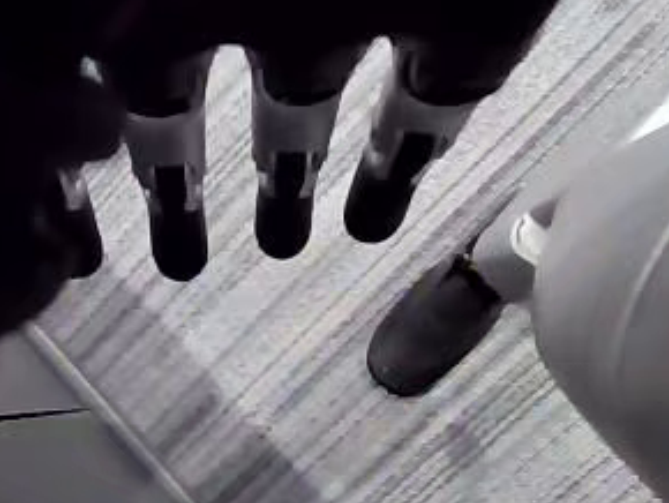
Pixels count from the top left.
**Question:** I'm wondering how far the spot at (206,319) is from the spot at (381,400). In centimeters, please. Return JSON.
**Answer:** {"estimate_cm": 17}

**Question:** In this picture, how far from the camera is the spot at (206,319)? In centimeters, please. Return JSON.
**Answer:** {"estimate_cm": 63}

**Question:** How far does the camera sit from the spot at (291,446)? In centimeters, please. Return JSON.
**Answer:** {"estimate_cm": 60}

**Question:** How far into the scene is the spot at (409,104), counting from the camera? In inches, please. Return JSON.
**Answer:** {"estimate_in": 5}

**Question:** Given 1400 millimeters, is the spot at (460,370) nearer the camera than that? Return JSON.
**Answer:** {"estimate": true}

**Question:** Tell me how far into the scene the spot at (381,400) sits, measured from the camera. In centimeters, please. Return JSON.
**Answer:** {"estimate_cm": 60}

